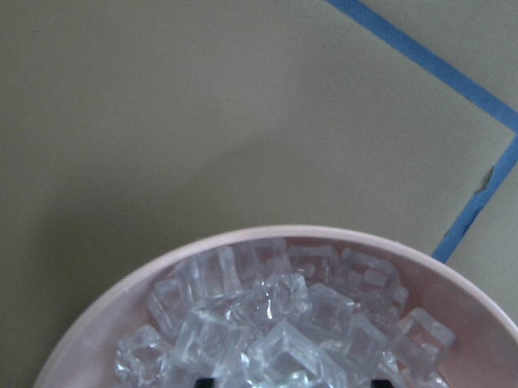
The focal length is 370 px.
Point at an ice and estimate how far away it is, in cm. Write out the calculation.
Position in the image: (310, 262)
Edges: (313, 248), (313, 282)
Span in pixels = 282 - 248 = 34 px
Actual span ≈ 1.7 cm
Depth = focal length × actual span / span in pixels = 370 × 1.7 / 34 = 18.5 cm
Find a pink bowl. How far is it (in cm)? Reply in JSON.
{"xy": [482, 359], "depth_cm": 16.0}
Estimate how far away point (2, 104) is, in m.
0.213
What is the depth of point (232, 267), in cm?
16.9
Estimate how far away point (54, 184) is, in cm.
21.7
